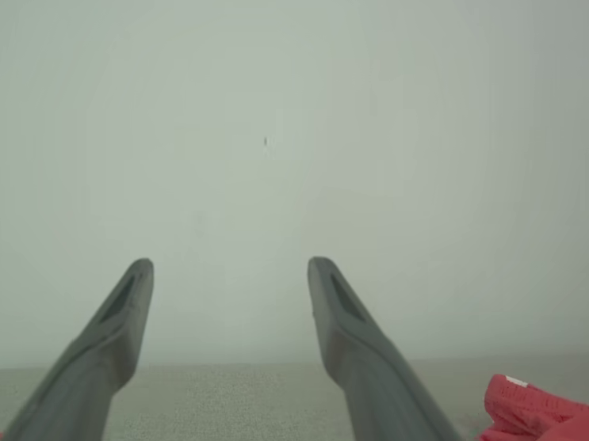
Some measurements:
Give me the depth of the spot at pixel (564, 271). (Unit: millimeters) 683 millimeters or so.
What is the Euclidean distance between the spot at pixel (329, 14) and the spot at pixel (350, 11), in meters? 0.029 meters
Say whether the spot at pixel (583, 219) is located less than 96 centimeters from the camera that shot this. Yes.
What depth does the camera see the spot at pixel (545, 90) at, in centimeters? About 61.9 centimeters.
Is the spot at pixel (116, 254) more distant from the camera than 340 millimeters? Yes.
